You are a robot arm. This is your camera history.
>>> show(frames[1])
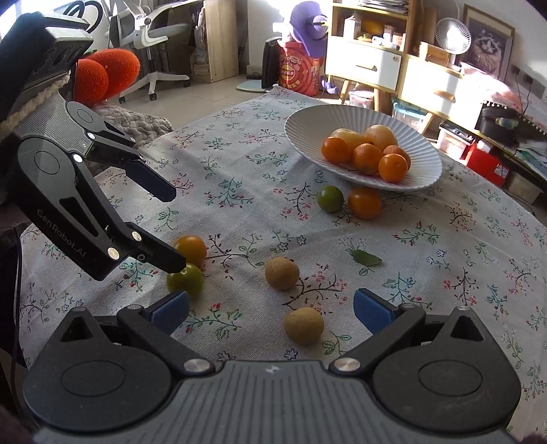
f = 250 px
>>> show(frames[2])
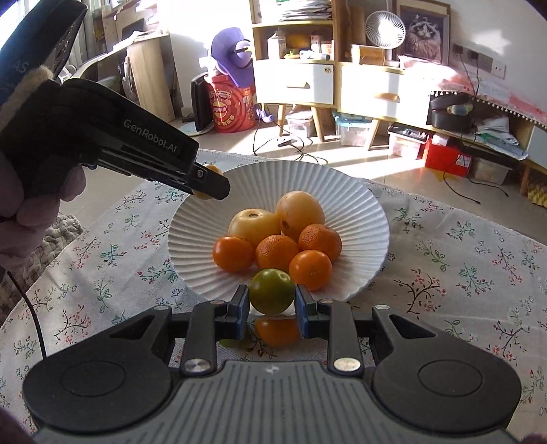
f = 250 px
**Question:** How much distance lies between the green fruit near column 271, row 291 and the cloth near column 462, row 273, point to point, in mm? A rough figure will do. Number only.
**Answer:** 215

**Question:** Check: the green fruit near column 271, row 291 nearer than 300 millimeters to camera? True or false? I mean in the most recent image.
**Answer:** True

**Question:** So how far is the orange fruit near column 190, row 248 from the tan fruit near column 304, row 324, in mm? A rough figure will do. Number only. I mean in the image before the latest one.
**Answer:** 107

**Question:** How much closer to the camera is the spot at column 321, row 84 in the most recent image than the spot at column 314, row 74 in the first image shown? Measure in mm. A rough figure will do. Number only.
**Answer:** 308

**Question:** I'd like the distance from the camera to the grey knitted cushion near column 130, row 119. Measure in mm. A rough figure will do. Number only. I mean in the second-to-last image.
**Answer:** 364

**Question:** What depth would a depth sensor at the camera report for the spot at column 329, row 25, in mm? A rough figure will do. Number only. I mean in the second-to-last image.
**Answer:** 912

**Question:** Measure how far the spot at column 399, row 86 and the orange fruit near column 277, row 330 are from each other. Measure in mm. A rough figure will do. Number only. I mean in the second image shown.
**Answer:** 1027

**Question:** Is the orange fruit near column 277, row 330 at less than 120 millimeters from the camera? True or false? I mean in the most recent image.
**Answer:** False

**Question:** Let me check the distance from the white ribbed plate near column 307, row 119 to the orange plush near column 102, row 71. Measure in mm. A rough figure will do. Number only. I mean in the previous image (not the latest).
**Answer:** 389

